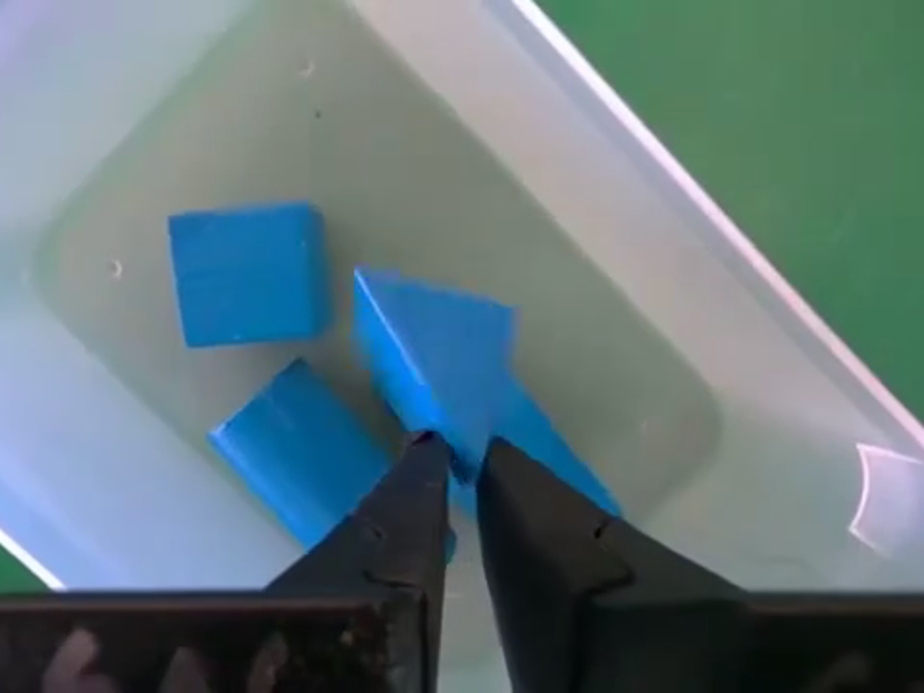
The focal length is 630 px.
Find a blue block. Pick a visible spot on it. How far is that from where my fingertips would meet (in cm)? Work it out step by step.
Where the fingertips would meet: at (463, 461), depth: about 11.0 cm
Blue block: at (243, 249), depth: about 13.5 cm
Ahead = object depth - fingertip depth = 13.5 - 11.0 = 2.5 cm
Right of the fingertips: about -4.5 cm
Down from the fingertips: about -4.1 cm
Straight-line distance = sqrt(ahead^2 + right^2 + down^2) = sqrt(2.5^2 + (-4.5)^2 + (-4.1)^2) = 6.6 cm
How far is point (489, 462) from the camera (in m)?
0.093
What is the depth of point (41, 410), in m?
0.142
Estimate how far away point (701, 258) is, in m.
0.163
